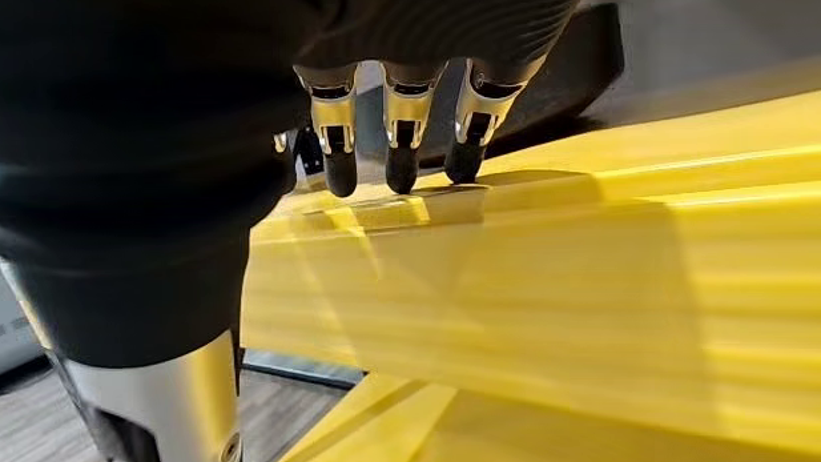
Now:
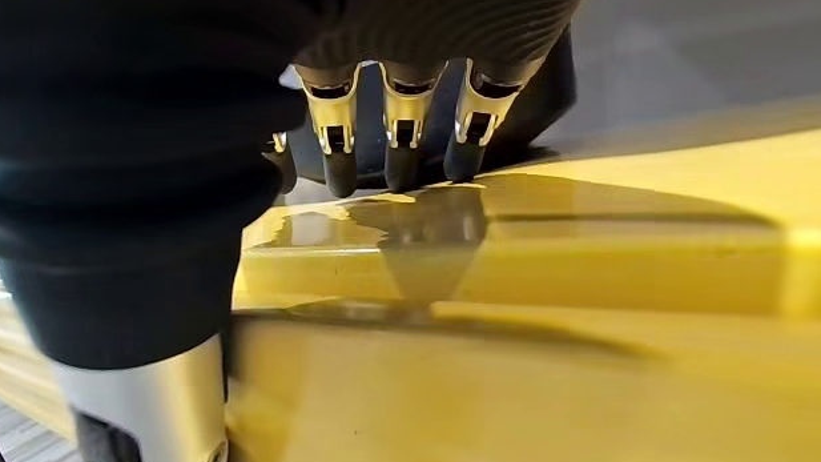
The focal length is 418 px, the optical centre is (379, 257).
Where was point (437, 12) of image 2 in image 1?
on the gripper
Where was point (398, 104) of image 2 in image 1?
on the gripper
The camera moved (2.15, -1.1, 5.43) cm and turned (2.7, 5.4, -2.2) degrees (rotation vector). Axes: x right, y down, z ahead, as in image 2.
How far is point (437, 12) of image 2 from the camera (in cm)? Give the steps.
Match in image 1: it moves with the camera, so can't triangulate
Estimated depth ≈ 7.8 cm
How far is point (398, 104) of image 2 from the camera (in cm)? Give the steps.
Match in image 1: it moves with the camera, so can't triangulate
Estimated depth ≈ 14.8 cm
